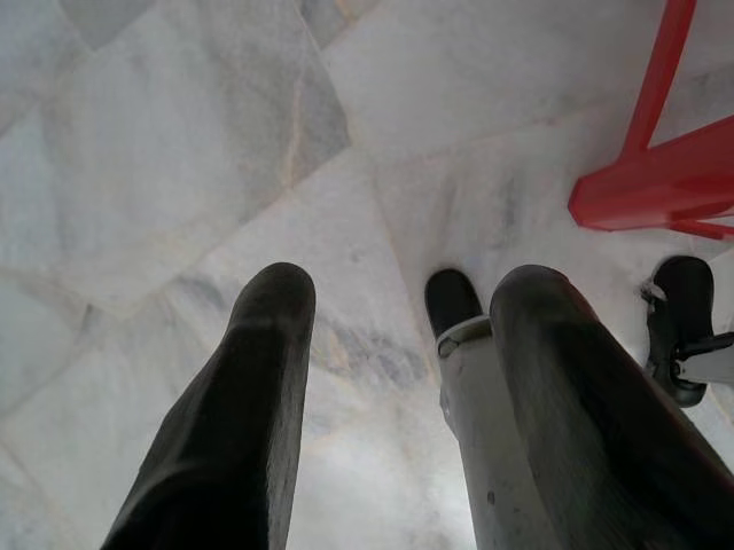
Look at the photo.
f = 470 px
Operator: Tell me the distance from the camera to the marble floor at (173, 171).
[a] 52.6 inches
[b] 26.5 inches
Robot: b
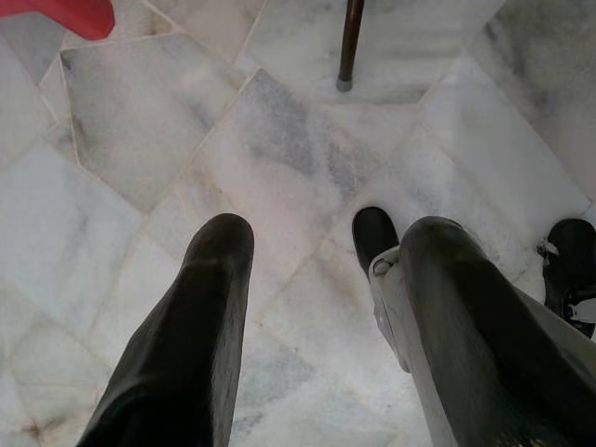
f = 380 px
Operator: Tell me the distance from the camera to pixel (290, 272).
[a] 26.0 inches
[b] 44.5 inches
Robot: a
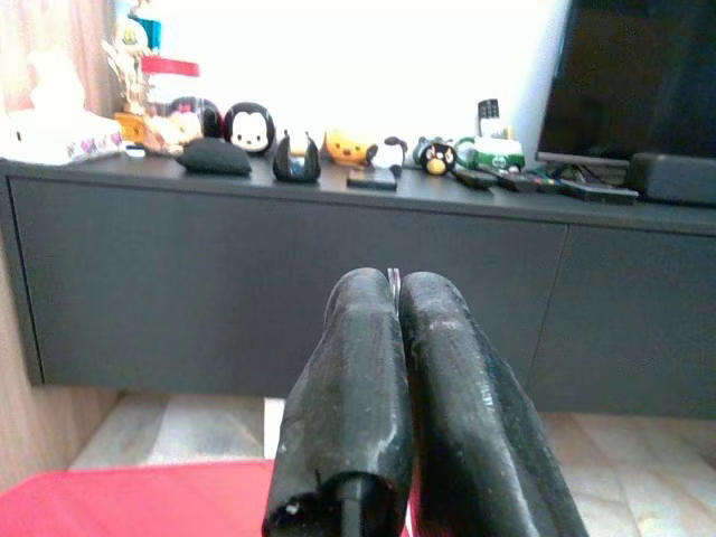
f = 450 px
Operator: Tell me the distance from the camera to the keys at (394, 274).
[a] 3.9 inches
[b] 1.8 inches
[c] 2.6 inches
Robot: a
